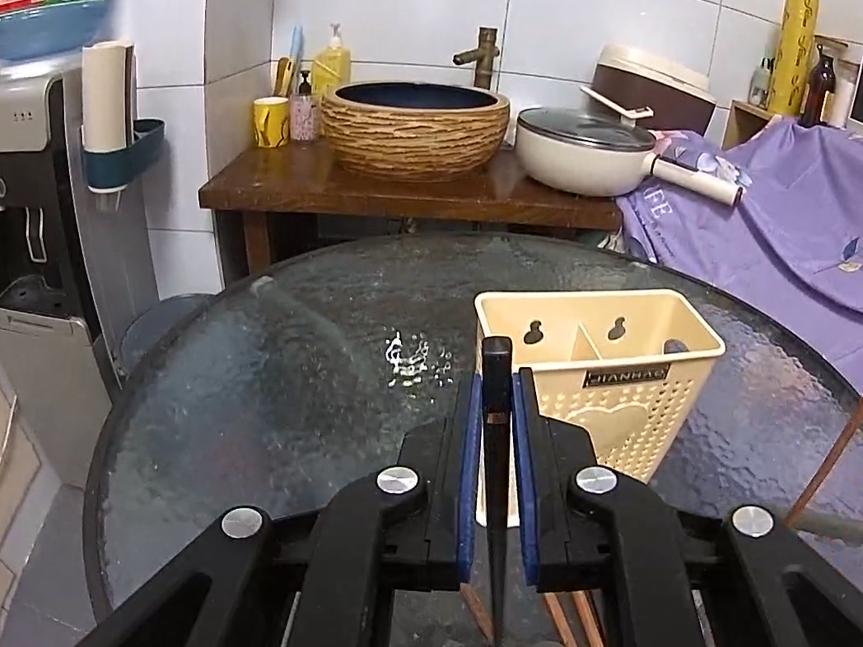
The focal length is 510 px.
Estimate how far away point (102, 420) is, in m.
0.740
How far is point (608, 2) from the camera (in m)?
1.188
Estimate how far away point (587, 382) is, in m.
0.263
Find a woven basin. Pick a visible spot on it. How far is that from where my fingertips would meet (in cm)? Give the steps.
Where the fingertips would meet: pixel (498, 384), depth ≈ 13.1 cm
Woven basin: pixel (410, 131), depth ≈ 85.0 cm
Ahead = object depth − fingertip depth = 85.0 − 13.1 = 71.9 cm
Right of the fingertips ≈ -15.3 cm
Down from the fingertips ≈ -24.6 cm
Straight-line distance = √(ahead² + right² + down²) = √(71.9² + (-15.3)² + (-24.6)²) = 77.5 cm
